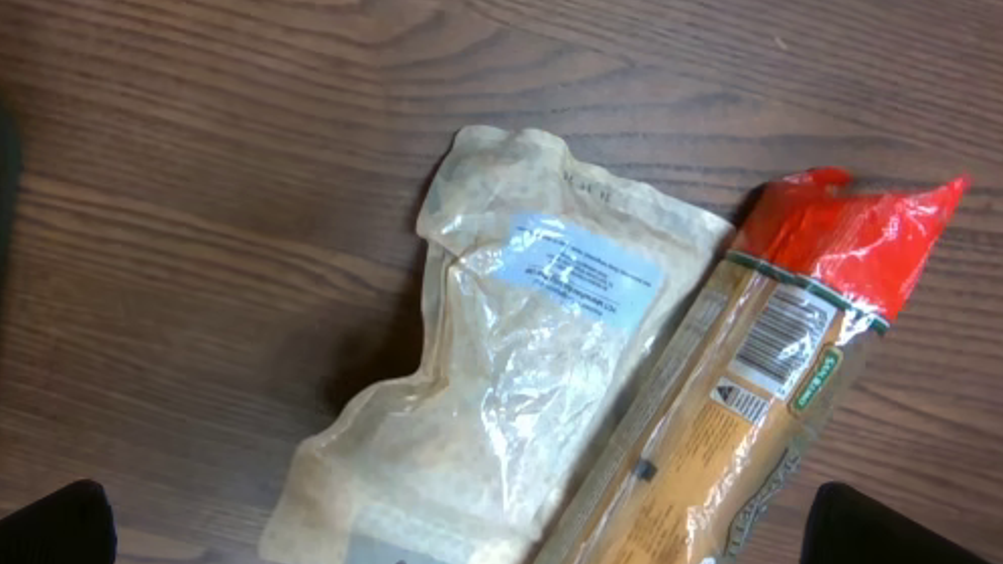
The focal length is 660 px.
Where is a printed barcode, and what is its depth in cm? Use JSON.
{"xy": [789, 330], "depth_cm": 27.0}
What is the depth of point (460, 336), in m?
0.286
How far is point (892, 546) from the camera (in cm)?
7.5
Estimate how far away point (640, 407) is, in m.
0.309
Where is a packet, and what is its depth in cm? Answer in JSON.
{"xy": [569, 253], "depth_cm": 28.6}
